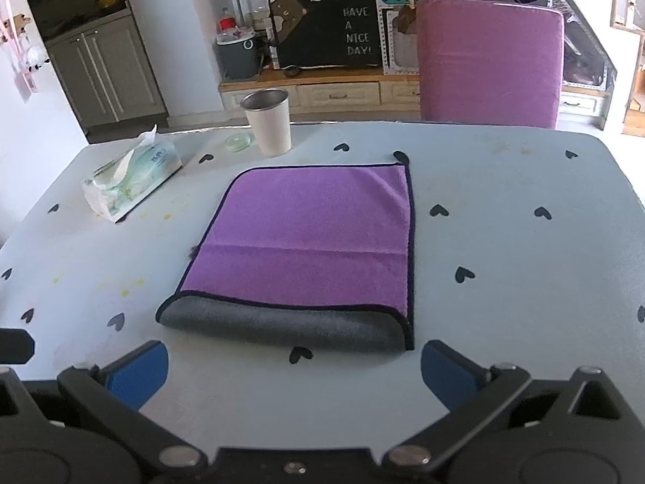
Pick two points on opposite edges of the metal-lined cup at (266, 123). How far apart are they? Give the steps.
Real size ≈ 6.8 cm
Edge pixels: (252, 130), (289, 113)
Size in pixels = √((289 − 252)² + (130 − 113)²) = 41 px
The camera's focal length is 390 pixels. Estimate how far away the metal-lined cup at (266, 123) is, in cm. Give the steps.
Depth = focal length × real size / size in pixels = 390 × 6.8 / 41 = 64.7 cm
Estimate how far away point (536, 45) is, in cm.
145.0
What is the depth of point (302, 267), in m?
0.493
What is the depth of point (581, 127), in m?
1.853
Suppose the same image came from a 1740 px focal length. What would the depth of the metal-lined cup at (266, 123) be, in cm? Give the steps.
Depth = focal length × real size / size in pixels = 1740 × 6.8 / 41 = 288.6 cm
